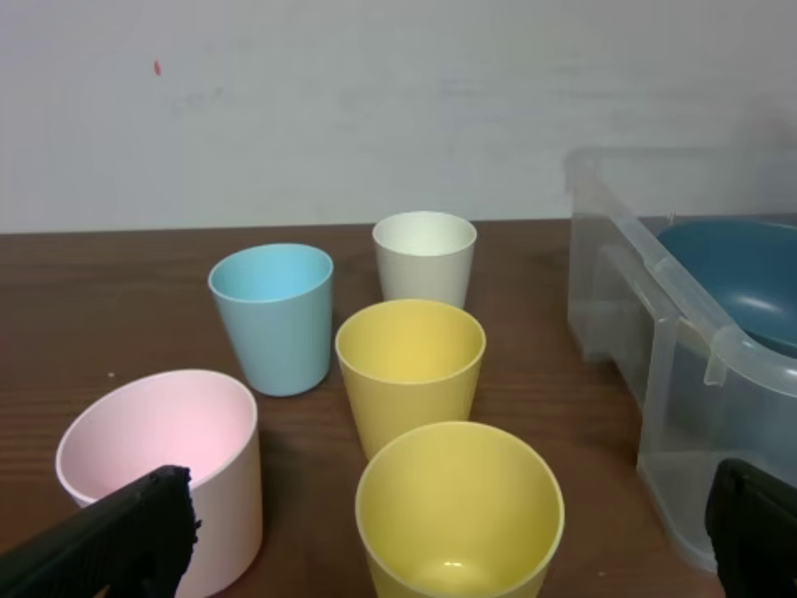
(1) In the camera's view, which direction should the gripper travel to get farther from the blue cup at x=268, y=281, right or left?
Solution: right
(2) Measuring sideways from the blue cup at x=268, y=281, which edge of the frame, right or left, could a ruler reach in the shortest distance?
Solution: left
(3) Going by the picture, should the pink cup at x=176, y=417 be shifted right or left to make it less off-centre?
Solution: right
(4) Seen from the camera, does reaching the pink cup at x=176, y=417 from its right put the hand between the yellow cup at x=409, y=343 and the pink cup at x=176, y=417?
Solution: yes
